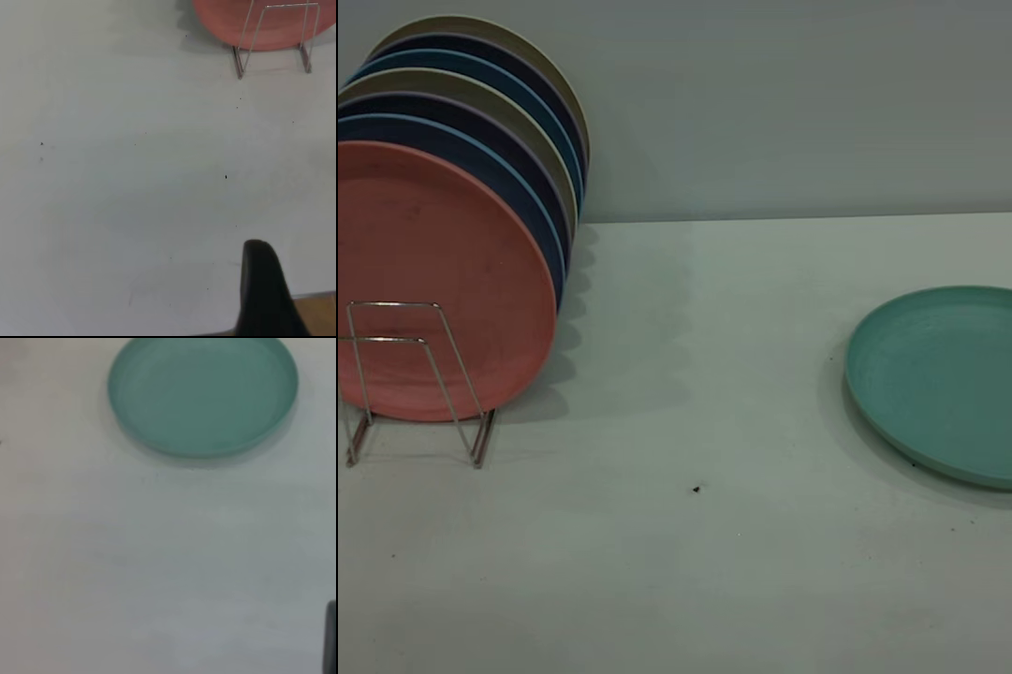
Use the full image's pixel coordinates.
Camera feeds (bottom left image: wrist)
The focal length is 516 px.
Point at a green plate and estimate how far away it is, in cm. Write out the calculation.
Position in the image: (202, 385)
Endpoints: (107, 387), (298, 387)
Size in pixels = 298 - 107 = 191 px
Physical size ≈ 20.6 cm
Distance = focal length · physical size / size in pixels = 516 · 20.6 / 191 = 55.7 cm
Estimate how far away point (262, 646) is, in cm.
43.3
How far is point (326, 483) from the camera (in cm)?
51.4
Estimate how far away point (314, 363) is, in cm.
59.8
